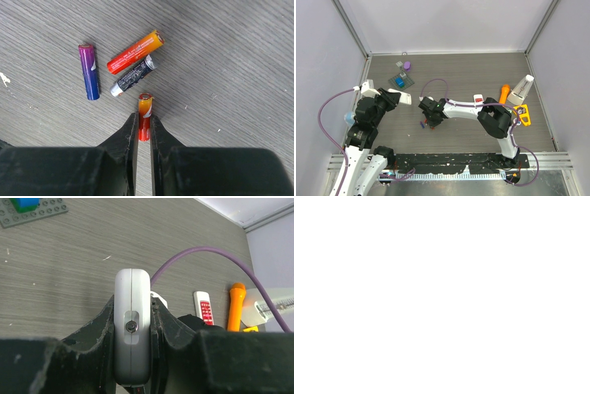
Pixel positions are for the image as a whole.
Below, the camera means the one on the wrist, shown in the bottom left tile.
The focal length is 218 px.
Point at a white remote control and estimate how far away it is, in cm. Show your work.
Pixel: (132, 298)
Endpoints: (115, 328), (149, 328)
Size in the image = 149 - 115 = 34 px
Physical size ~ 1.5 cm
Depth = focal length * physical size / size in the image = 218 * 1.5 / 34 = 9.6 cm
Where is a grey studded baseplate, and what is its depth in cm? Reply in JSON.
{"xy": [47, 205], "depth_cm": 41.6}
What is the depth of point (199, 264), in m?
0.674
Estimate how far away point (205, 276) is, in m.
0.675
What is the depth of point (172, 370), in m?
0.061
